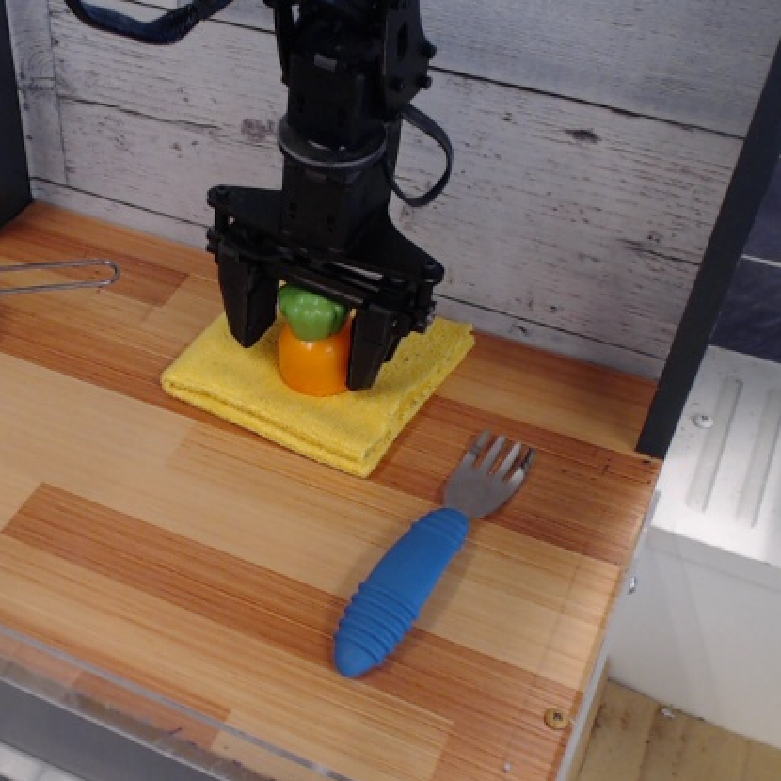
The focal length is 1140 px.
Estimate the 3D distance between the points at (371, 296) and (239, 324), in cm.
6.6
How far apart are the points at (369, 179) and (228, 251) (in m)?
0.07
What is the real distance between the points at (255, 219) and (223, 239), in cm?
2.0
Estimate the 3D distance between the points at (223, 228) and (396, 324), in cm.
8.5
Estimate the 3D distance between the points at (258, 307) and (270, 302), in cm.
1.2
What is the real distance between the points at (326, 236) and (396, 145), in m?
0.05
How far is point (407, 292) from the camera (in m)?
0.45
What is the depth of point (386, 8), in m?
0.36
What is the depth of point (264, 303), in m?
0.51
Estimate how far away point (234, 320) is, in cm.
49.6
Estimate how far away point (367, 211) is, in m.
0.45
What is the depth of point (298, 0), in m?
0.35
